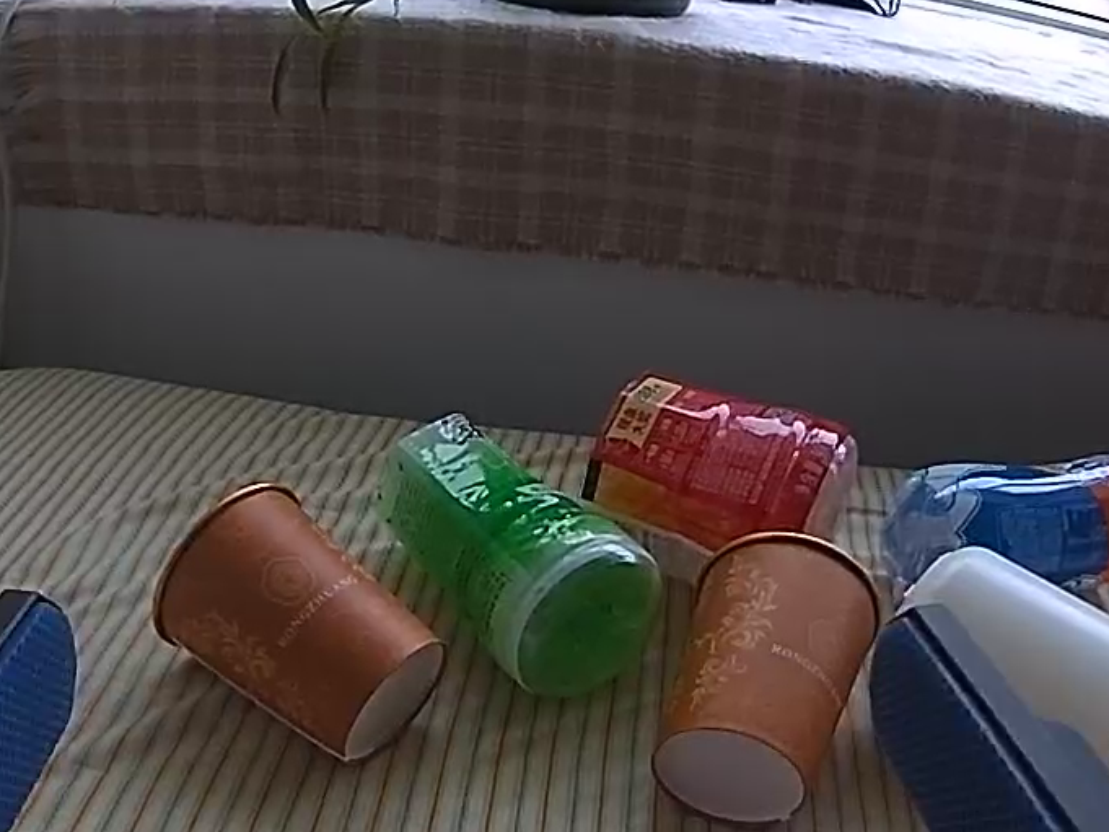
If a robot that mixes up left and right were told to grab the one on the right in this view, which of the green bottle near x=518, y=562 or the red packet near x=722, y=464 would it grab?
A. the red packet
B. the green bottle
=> B
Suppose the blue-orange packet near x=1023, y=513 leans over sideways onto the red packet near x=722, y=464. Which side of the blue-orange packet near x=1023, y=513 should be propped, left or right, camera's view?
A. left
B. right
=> A
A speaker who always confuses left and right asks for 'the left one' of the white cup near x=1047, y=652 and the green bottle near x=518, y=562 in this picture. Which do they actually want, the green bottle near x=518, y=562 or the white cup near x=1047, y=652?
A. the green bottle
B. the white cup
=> B
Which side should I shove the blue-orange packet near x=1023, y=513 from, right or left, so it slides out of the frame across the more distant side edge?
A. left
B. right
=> B
